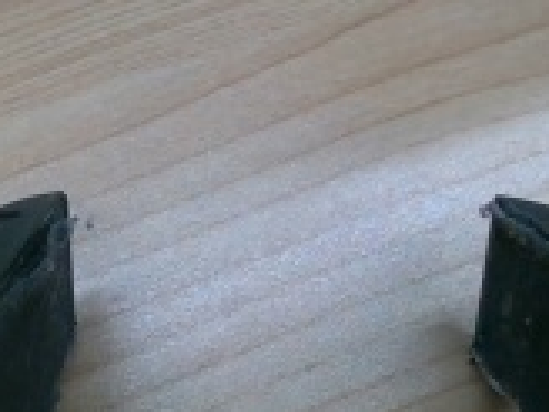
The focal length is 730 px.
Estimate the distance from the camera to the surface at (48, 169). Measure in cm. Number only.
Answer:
12.1
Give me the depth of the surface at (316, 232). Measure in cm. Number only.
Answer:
11.9
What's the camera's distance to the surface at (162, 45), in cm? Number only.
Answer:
13.6
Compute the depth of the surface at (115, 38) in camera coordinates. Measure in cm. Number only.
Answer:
13.6
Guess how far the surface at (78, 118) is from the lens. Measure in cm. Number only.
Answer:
12.6
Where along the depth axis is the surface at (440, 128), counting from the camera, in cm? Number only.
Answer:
13.1
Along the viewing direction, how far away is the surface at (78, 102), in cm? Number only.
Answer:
12.8
